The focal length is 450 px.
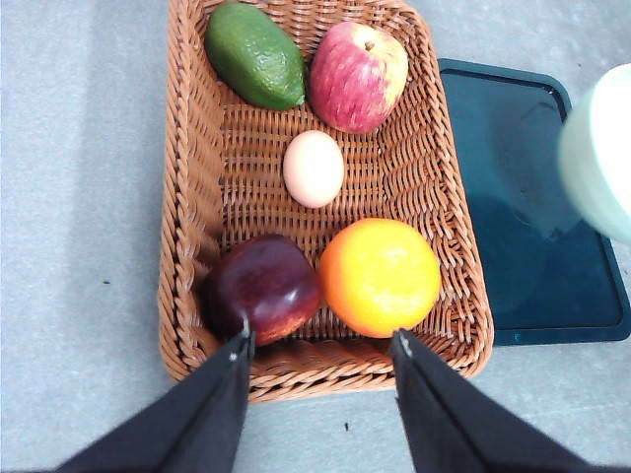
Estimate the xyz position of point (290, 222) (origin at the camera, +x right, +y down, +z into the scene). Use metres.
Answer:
(-0.028, -0.010, 0.330)

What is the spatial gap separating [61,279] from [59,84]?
0.481 ft

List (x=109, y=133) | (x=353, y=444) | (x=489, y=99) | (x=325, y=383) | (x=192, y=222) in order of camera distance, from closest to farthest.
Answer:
(x=325, y=383) → (x=192, y=222) → (x=353, y=444) → (x=109, y=133) → (x=489, y=99)

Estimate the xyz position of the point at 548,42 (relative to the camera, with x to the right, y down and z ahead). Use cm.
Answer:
(24.5, -21.5, 50.2)

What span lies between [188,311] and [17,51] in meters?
0.248

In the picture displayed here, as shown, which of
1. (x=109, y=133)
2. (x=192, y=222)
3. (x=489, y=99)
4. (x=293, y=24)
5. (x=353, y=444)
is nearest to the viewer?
(x=192, y=222)

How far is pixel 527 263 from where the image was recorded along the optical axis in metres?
0.385

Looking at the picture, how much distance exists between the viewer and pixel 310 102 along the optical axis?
1.148 feet

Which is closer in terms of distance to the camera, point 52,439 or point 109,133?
point 52,439

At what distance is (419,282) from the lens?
26.9 cm

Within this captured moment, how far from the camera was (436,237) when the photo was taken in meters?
0.316

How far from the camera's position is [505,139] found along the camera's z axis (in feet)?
1.402

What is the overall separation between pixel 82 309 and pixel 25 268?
4.3 cm

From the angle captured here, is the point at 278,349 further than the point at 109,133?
No

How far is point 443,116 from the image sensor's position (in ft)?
1.100

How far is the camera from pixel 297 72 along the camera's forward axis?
323 mm

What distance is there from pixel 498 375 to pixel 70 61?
1.312ft

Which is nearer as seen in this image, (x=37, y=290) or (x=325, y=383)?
(x=325, y=383)

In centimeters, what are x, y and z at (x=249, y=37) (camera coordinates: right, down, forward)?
(-5.3, -13.5, 30.7)

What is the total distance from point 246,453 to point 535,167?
0.350 m

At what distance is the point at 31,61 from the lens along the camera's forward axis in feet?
1.067

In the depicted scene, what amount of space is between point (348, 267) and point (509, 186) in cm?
21.7

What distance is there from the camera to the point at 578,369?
368 mm
